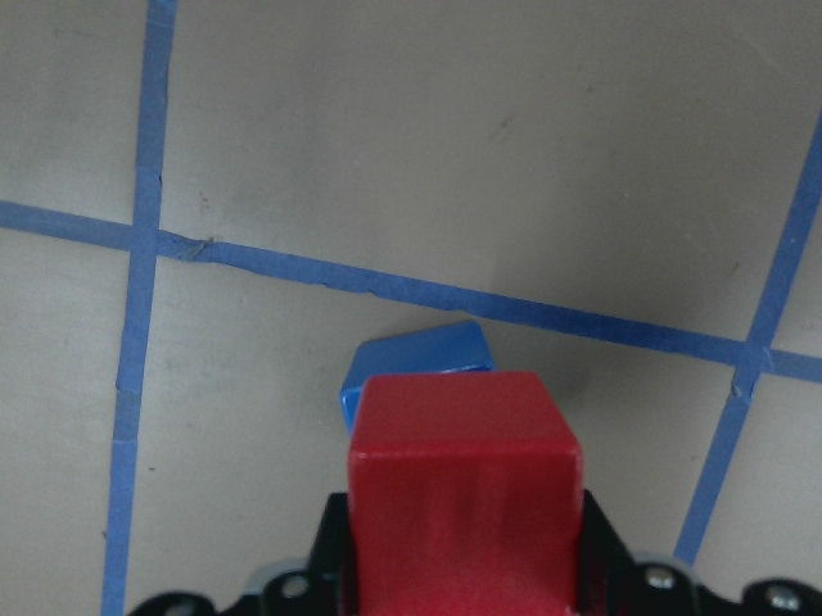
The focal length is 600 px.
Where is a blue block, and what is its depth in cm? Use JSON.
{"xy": [452, 347], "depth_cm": 20.3}
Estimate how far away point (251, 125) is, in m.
0.21
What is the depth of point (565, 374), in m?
0.23
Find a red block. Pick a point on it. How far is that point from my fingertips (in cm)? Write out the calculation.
Where the fingertips would meet: pixel (457, 523), depth ≈ 16.0 cm
Red block: pixel (466, 461), depth ≈ 13.1 cm
Ahead = object depth - fingertip depth = 13.1 - 16.0 = -2.9 cm
Right of the fingertips ≈ 0.0 cm
Down from the fingertips ≈ -2.4 cm
Distance = √(ahead² + right² + down²) = √((-2.9)² + 0.0² + (-2.4)²) = 3.8 cm
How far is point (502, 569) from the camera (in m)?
0.14
